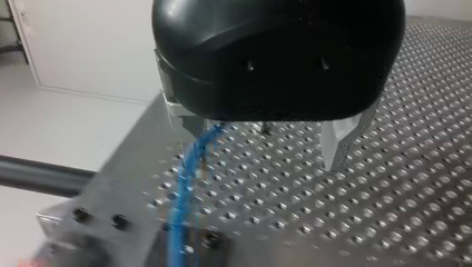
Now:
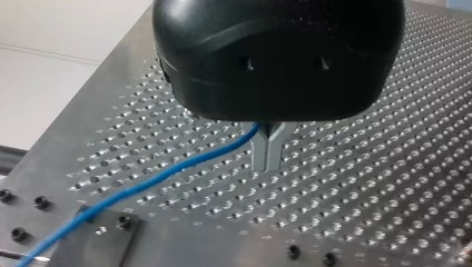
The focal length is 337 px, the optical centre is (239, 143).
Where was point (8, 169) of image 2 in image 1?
[75, 190]
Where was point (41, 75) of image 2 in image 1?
[78, 116]
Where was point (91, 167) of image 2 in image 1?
[166, 184]
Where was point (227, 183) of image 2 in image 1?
[312, 198]
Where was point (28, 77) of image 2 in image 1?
[65, 119]
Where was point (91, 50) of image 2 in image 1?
[126, 91]
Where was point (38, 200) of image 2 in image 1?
[116, 219]
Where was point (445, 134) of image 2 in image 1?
out of view
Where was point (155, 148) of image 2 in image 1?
[228, 164]
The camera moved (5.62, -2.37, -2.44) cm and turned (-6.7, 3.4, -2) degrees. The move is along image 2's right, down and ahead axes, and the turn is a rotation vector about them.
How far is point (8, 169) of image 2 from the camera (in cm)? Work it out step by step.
In image 1: (75, 190)
Lens distortion: small
Without the rotation = (75, 190) rotated by (6.7, -3.4, 2) degrees = (50, 145)
Shift in x = 50 - 8 = 42 px
Pixels from centre = 50 - 239 = -189 px
Depth = (focal length × move right - pixels from centre × move ahead) / shift = (337 × 5.62 - (-189) × (-2.44)) / 42 = (1893.94 - 461.16) / 42 = 1432.78 / 42 = 34.1 cm
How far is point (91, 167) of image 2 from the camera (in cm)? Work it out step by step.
In image 1: (166, 184)
Lens distortion: small
Without the rotation = (166, 184) rotated by (6.7, -3.4, 2) degrees = (145, 142)
Shift in x = 145 - 91 = 54 px
Pixels from centre = 145 - 239 = -94 px
Depth = (focal length × move right - pixels from centre × move ahead) / shift = (337 × 5.62 - (-94) × (-2.44)) / 54 = (1893.94 - 229.36) / 54 = 1664.58 / 54 = 30.8 cm
